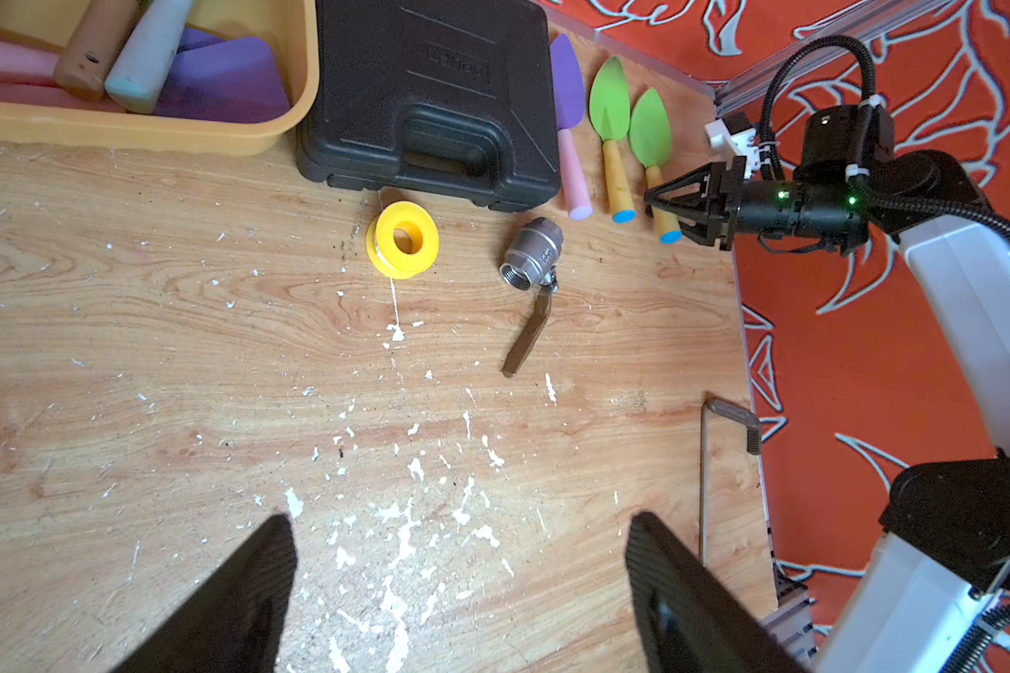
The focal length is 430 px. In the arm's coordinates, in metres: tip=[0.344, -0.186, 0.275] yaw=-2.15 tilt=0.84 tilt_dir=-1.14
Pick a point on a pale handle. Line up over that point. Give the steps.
Pale handle: pixel (160, 39)
Where the gripper would land: (279, 438)
Gap right in the image ~ -0.098 m
Gap up in the image ~ 0.241 m
Image right, in the arm's axes = (cos(yaw), sin(yaw)) = (cos(-2.15), sin(-2.15)) = (-0.547, -0.837)
Image up, in the arm's axes = (-sin(yaw), cos(yaw)) = (0.837, -0.547)
Move = gap right * image right + gap up * image up = -0.098 * (-0.547, -0.837) + 0.241 * (0.837, -0.547) = (0.255, -0.050) m
Goal = tip + move = (0.344, -0.186) + (0.255, -0.050) = (0.599, -0.236) m
Length of the move = sqrt(0.255**2 + (-0.050)**2) = 0.260 m
Already lined up (within 0.02 m)? 0.260 >= 0.02, so no
